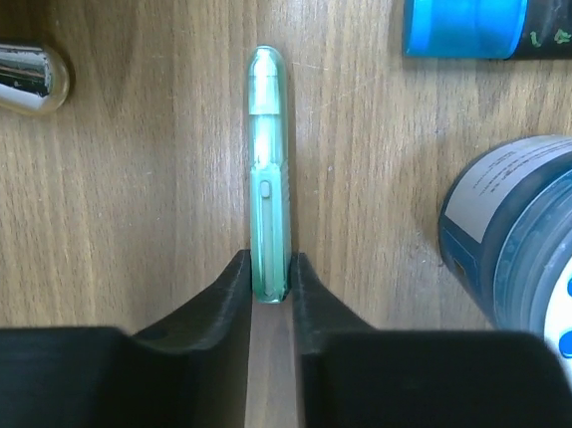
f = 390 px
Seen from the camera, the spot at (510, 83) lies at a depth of 13.0 centimetres.
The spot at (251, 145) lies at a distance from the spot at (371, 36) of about 5.6 centimetres.
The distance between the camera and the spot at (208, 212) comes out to 15.3 centimetres.
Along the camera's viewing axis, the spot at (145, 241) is 16.0 centimetres out.
